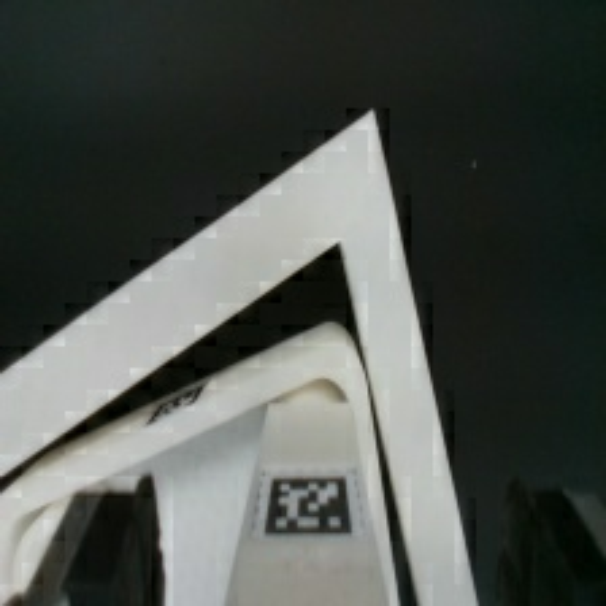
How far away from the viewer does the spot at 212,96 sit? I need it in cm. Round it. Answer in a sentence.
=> From the lens, the spot at 212,96 is about 18cm away.
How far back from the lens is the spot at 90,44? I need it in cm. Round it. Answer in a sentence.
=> From where the picture was taken, the spot at 90,44 is about 18cm away.
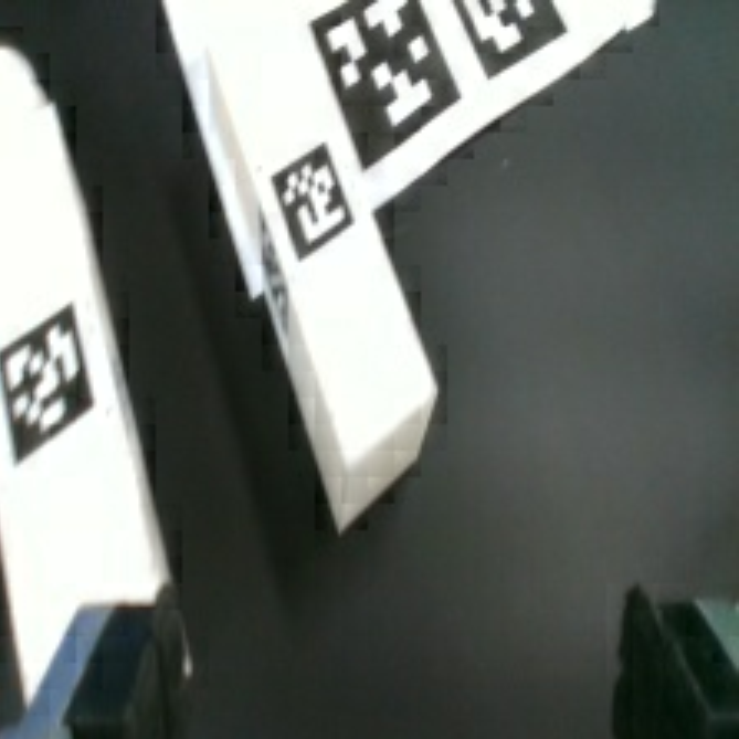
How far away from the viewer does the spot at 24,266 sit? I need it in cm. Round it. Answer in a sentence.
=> From the lens, the spot at 24,266 is about 15cm away.
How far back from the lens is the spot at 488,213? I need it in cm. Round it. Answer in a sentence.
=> From where the picture was taken, the spot at 488,213 is about 21cm away.
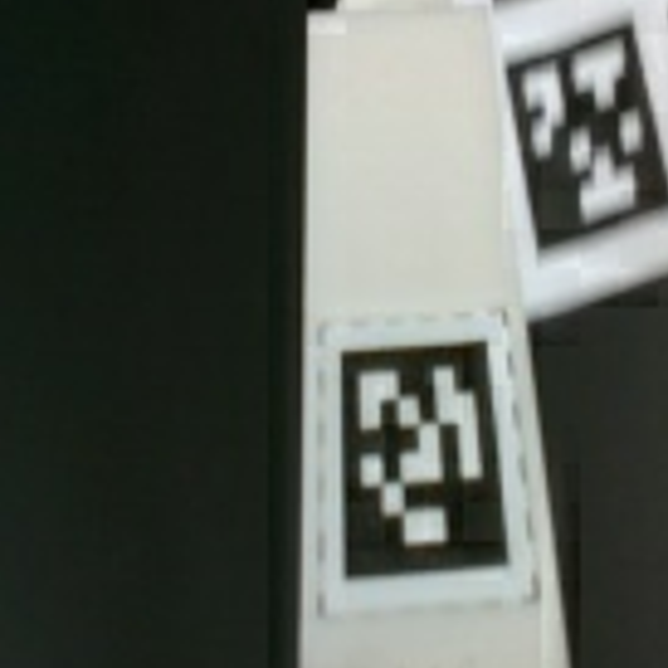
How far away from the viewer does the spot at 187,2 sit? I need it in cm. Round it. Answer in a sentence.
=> From the lens, the spot at 187,2 is about 29cm away.
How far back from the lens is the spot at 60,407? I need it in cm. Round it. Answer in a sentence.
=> From where the picture was taken, the spot at 60,407 is about 26cm away.
